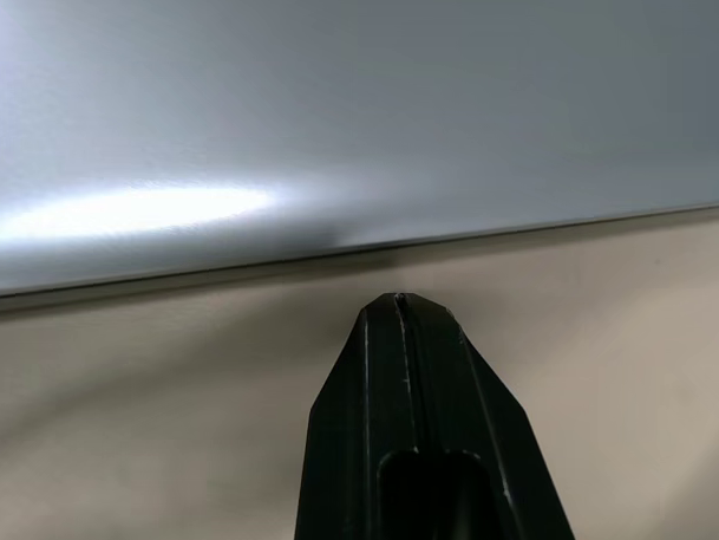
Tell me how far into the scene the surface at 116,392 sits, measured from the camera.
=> 3.4 in
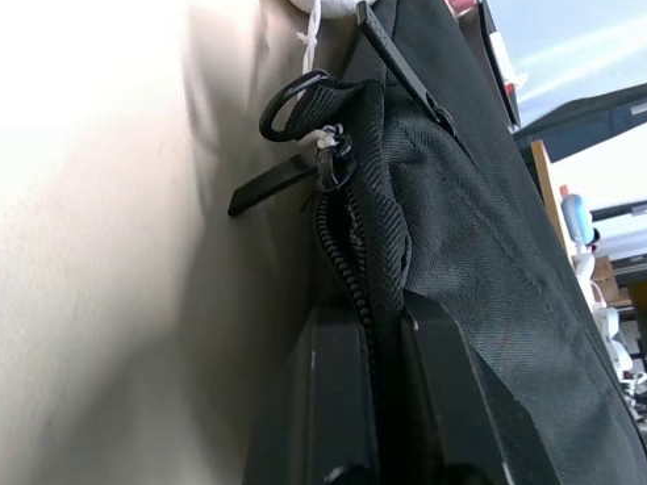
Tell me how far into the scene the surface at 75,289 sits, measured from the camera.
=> 3.2 in
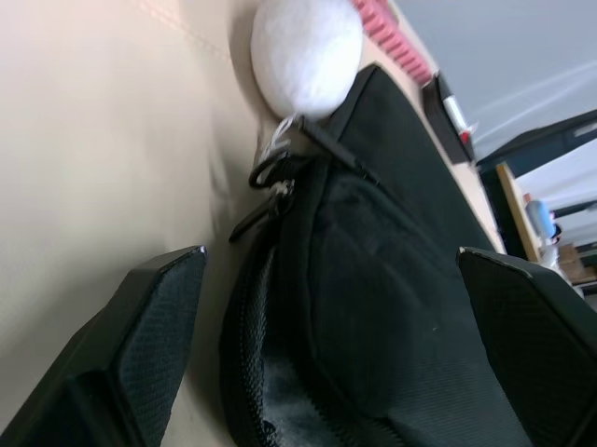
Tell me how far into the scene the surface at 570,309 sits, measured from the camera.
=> 2.6 in
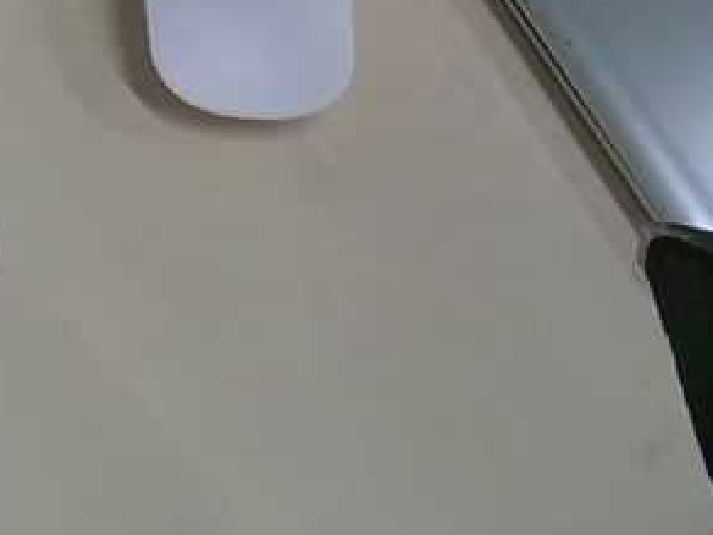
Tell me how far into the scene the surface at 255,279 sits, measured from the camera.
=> 7.9 in
